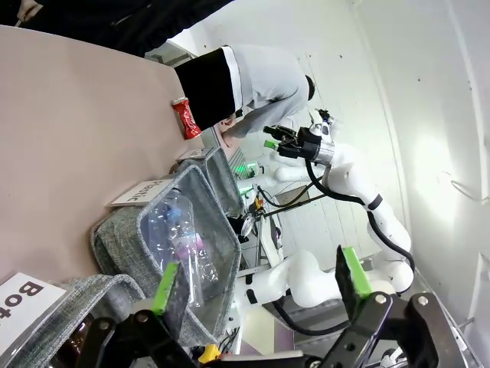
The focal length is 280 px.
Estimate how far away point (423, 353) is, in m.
0.072
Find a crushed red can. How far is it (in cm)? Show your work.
Pixel: (181, 106)
Opposite edges: (178, 99), (194, 137)
Size in the image = √((194 - 178)² + (137 - 99)²) = 41 px
Real size ≈ 12.3 cm
Depth = focal length × real size / size in the image = 280 × 12.3 / 41 = 84.0 cm
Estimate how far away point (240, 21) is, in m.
2.865
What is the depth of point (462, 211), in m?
2.229
